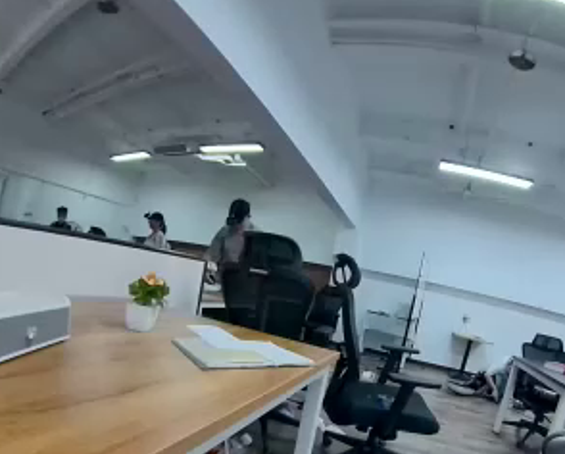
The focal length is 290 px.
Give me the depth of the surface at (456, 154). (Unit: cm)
Around 402 centimeters

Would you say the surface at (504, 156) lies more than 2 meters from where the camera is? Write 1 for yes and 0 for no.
1

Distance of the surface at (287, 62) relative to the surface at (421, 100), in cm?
Around 195 centimeters

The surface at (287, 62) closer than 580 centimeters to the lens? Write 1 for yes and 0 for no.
1

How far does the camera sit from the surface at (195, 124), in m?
Around 5.38 meters

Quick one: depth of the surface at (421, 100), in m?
Around 3.48 meters

